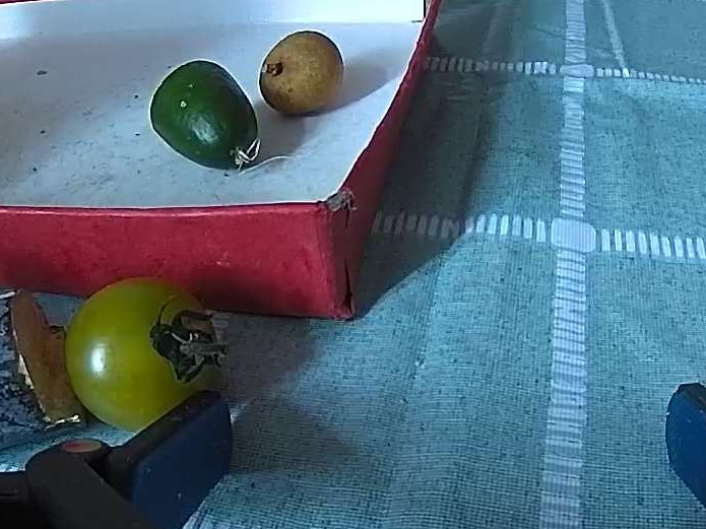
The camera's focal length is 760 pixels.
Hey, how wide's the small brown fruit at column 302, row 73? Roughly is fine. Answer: It's about 3 cm across.
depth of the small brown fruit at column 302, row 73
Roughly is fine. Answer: It's about 25 cm away.
